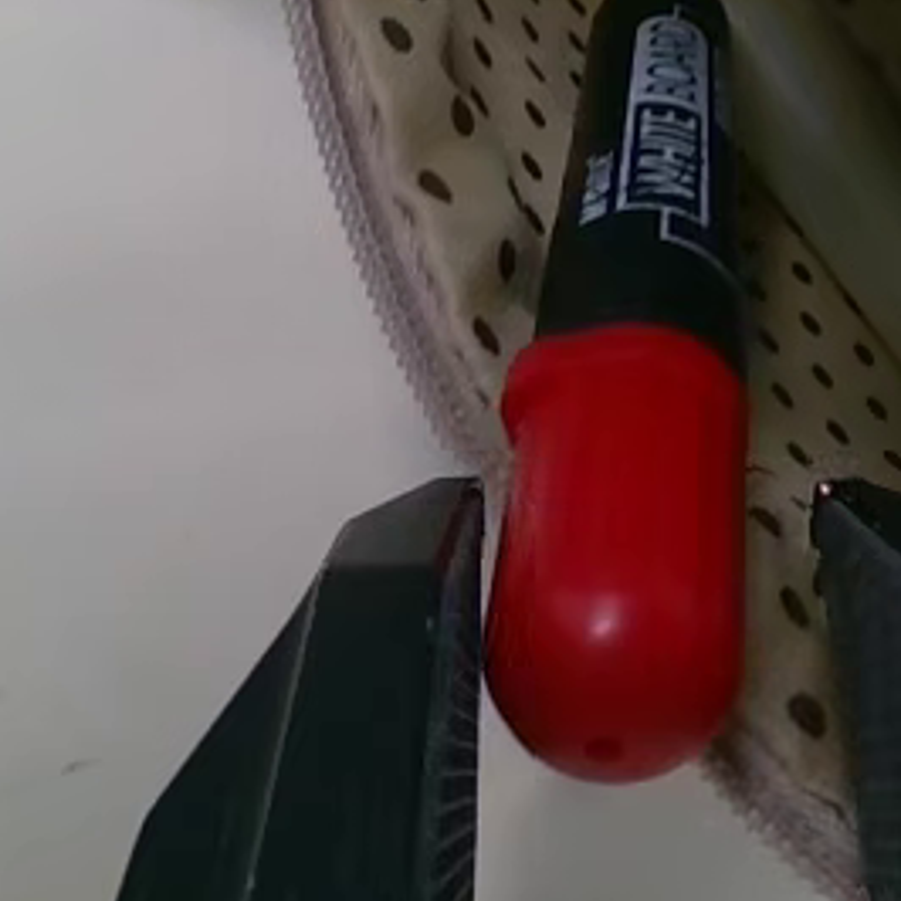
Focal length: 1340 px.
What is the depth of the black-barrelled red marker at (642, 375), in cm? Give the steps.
Actual size ≈ 1.9 cm
Edge pixels: (510, 372), (747, 379)
Size in pixels = √((747 − 510)² + (379 − 372)²) = 237 px
Depth = focal length × actual size ÷ size in pixels = 1340 × 1.9 ÷ 237 = 10.7 cm
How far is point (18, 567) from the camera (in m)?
0.138
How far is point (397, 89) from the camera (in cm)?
12.1
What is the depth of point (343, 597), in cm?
7.9
